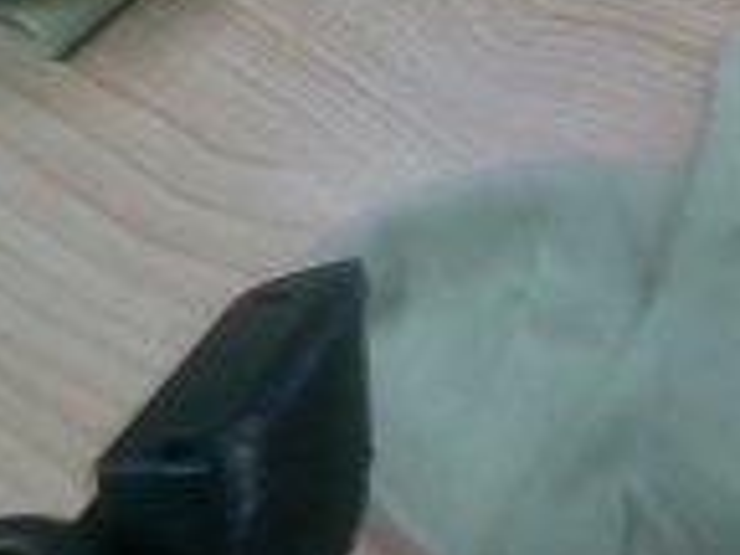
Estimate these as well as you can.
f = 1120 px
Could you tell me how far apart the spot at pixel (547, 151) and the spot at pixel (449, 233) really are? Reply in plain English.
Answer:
Going straight from the spot at pixel (547, 151) to the spot at pixel (449, 233) covers 2.6 cm.
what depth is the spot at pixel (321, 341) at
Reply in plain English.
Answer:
From the lens, the spot at pixel (321, 341) is about 8.8 cm away.
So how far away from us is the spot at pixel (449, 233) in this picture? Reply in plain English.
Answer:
In this image, the depth of the spot at pixel (449, 233) is roughly 15.9 cm.
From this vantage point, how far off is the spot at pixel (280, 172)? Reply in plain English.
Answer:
The spot at pixel (280, 172) sits 18.4 cm from the camera.
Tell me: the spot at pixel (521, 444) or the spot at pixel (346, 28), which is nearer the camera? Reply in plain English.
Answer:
Of the two, the spot at pixel (521, 444) and the spot at pixel (346, 28), the one nearest the camera is the spot at pixel (521, 444).
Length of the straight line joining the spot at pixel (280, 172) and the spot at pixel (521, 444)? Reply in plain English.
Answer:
The 3D distance between the spot at pixel (280, 172) and the spot at pixel (521, 444) comes to 6.5 cm.
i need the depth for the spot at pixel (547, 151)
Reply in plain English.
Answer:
The spot at pixel (547, 151) lies at roughly 17.4 cm from the camera.
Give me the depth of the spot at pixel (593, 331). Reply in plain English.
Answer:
Measured from the camera, the spot at pixel (593, 331) is 14.7 cm away.
